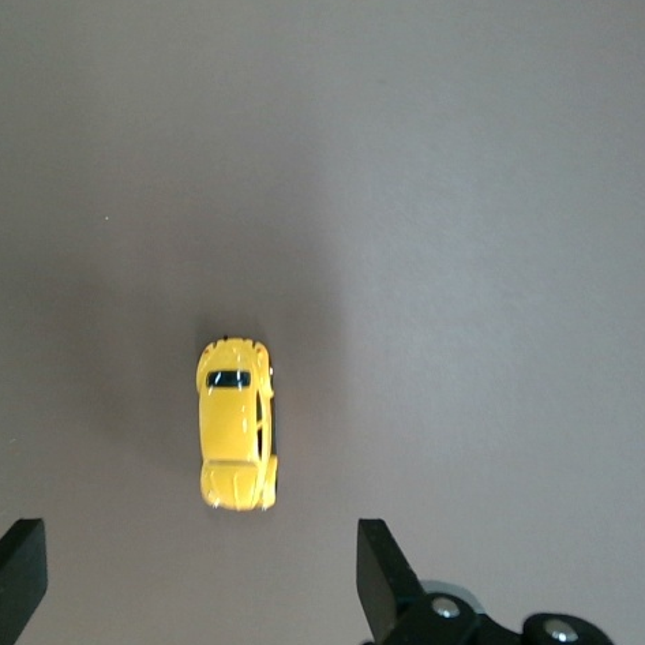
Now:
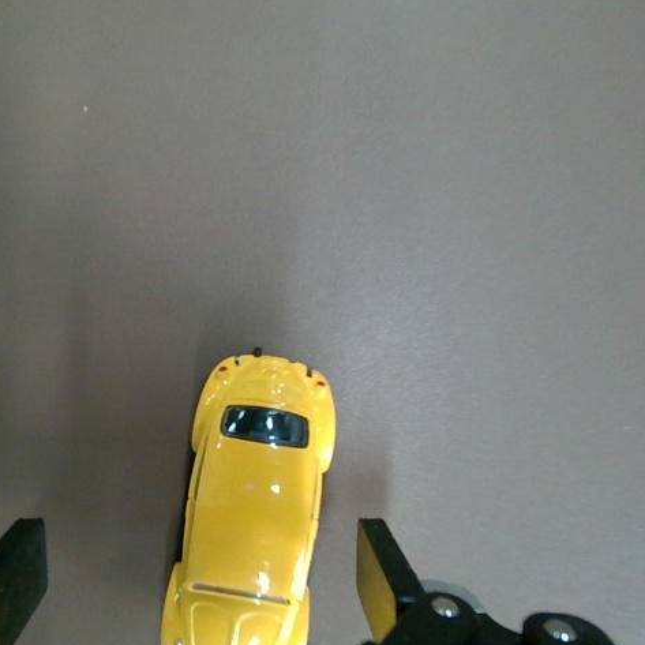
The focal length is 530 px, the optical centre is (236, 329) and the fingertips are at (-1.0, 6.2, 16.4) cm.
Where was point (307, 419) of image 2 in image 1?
[252, 371]
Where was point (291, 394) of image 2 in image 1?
[243, 358]
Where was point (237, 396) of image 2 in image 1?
[214, 365]
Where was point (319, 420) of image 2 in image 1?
[259, 370]
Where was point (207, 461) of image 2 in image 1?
[204, 402]
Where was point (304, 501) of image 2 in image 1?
[252, 412]
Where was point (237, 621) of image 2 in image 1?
[234, 479]
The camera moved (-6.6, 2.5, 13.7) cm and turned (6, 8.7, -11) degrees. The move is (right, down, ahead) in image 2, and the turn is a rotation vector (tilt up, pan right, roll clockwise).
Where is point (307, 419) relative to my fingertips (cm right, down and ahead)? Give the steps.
Match in image 1: (252, 371)
Lens distortion: small
With the camera's turn undone = (252, 371) rotated by (-6, -8.7, 11) degrees = (157, 422)
Shift in x = 157 - 307 = -150 px
Pixels from centre = 157 - 236 = -79 px
Depth = (focal length * move right - pixels from centre * move ahead) / shift = (530 * (-6.6) - (-79) * 13.7) / (-150) = (-3498 - (-1082.3)) / (-150) = -2415.7 / (-150) = 16.1 cm
Right of the camera = (x - centre x) * depth / focal length = (307 - 236) * 16.1 / 530 = 2.2 cm
Down from the camera = (y - centre y) * depth / focal length = (419 - 329) * 16.1 / 530 = 2.7 cm
From the fingertips = (right, down, depth) - fingertips = (2.2, 2.7, 16.1) - (-1.0, 6.2, 16.4) = (3.2, -3.5, -0.3) cm
Between the fingers? no
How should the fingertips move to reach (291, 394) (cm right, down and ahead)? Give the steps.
Match in image 1: (243, 358)
Lens distortion: small
With the camera's turn undone = (243, 358) rotated by (-6, -8.7, 11) degrees = (151, 408)
Shift in x = 151 - 291 = -140 px
Pixels from centre = 151 - 236 = -85 px
Depth = (focal length * move right - pixels from centre * move ahead) / shift = (530 * (-6.6) - (-85) * 13.7) / (-140) = (-3498 - (-1164.5)) / (-140) = -2333.5 / (-140) = 16.7 cm
Right of the camera = (x - centre x) * depth / focal length = (291 - 236) * 16.7 / 530 = 1.7 cm
Down from the camera = (y - centre y) * depth / focal length = (394 - 329) * 16.7 / 530 = 2.0 cm
From the fingertips = (right, down, depth) - fingertips = (1.7, 2.0, 16.7) - (-1.0, 6.2, 16.4) = (2.7, -4.2, 0.3) cm
Between the fingers? no
